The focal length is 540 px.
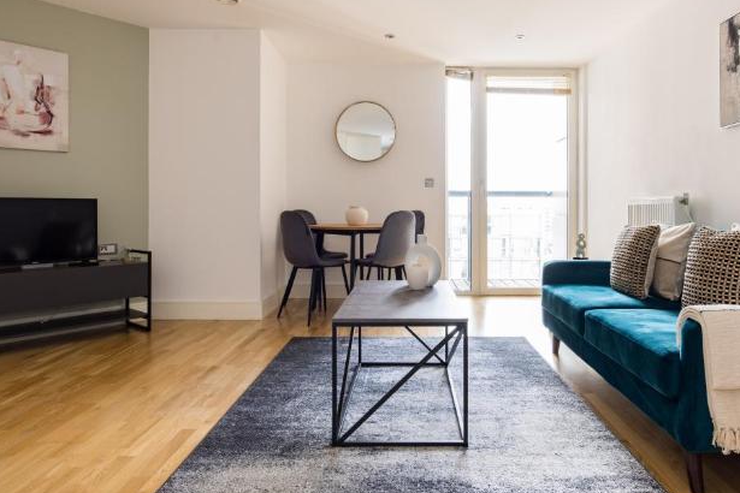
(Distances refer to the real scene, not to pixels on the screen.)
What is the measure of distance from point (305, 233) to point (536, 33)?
262 centimetres

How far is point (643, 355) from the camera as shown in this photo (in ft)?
6.30

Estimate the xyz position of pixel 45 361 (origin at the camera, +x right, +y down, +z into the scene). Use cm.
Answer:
(-198, 69, 359)

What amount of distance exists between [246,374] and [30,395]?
1.03 metres

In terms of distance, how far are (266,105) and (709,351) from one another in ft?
13.3

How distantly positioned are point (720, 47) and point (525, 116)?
8.95 feet

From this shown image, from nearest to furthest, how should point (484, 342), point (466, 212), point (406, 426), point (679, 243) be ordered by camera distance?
point (406, 426), point (679, 243), point (484, 342), point (466, 212)

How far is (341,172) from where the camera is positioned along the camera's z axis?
5.61 meters

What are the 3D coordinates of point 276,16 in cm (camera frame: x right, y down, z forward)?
(-72, -182, 419)

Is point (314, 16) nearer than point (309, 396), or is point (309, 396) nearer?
point (309, 396)

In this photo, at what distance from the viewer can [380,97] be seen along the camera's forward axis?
18.2 ft

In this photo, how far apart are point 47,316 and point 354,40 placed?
328cm

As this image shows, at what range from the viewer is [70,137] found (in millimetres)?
4319

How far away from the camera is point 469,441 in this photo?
2.18 meters

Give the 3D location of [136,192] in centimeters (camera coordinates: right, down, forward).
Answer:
(-191, -46, 464)

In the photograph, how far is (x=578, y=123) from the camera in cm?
550

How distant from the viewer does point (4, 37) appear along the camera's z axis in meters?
3.96

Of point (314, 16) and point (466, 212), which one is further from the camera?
point (466, 212)

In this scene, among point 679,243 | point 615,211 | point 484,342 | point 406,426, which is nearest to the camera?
point 406,426

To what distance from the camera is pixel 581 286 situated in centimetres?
333

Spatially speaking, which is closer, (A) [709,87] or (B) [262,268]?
(A) [709,87]

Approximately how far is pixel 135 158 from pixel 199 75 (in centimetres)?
87

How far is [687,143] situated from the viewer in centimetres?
339
